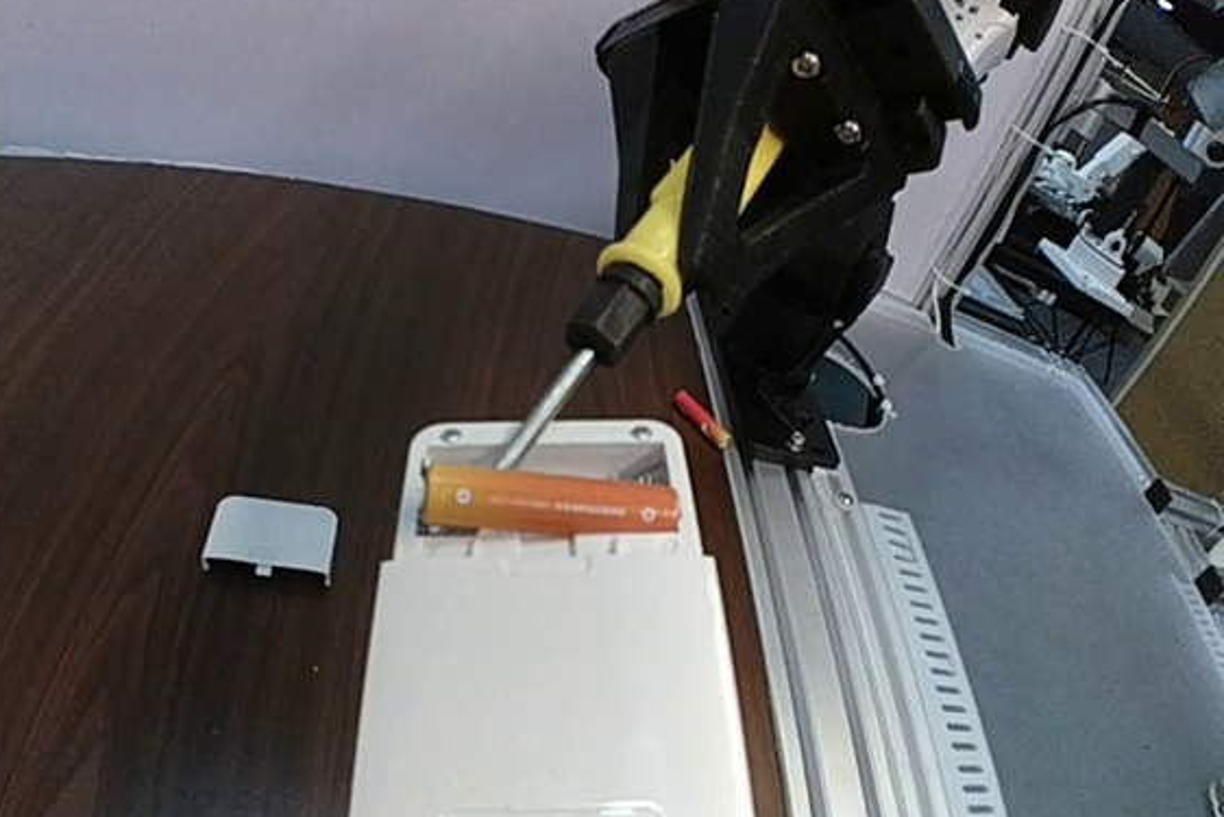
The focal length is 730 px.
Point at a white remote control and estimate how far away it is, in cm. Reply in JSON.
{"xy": [541, 772], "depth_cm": 9.3}
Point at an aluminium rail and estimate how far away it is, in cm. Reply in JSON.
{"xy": [854, 619], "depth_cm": 35.7}
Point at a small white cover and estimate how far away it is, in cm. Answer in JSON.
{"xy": [271, 539], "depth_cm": 29.2}
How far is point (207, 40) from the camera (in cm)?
48.8
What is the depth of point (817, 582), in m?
0.370
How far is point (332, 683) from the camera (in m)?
0.268
